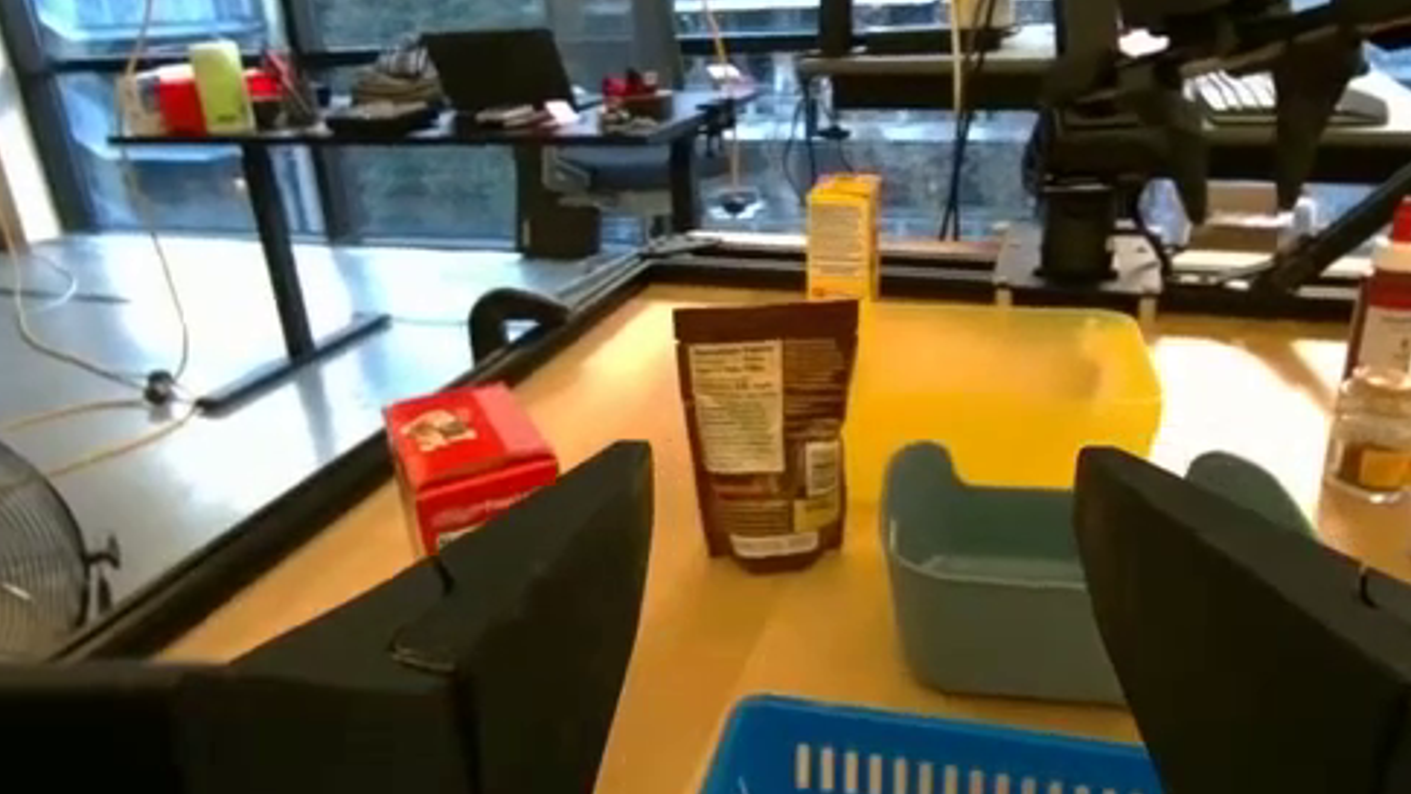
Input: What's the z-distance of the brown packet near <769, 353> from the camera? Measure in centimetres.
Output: 40.3 cm
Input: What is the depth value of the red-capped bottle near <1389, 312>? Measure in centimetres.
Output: 55.0 cm
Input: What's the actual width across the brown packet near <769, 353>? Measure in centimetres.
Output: 6.6 cm
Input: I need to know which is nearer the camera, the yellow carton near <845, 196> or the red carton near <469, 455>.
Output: the red carton
